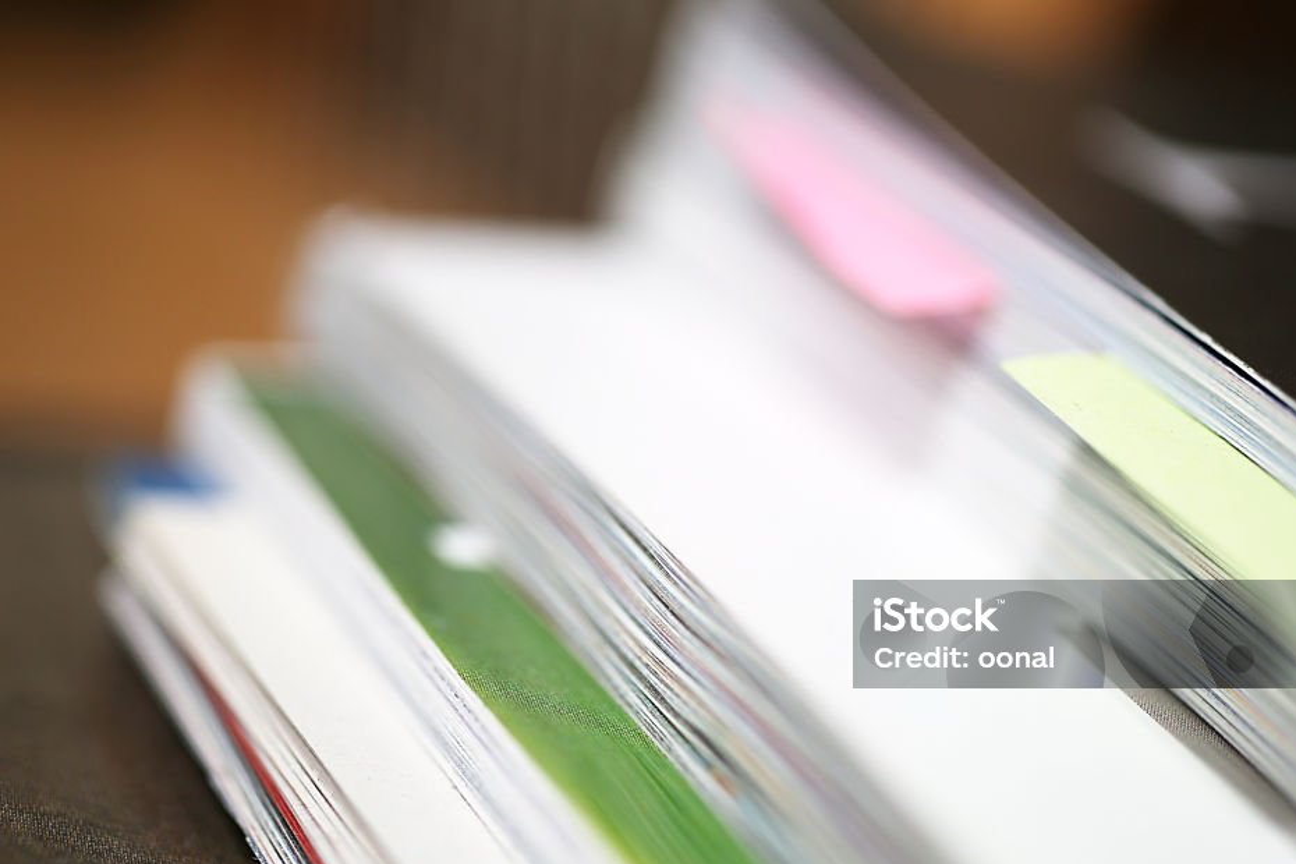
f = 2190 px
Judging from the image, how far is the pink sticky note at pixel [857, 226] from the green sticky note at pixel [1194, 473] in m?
0.064
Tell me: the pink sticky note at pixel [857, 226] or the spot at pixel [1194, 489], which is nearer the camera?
spot at pixel [1194, 489]
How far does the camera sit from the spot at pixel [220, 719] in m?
0.232
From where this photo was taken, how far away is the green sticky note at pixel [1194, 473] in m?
0.212
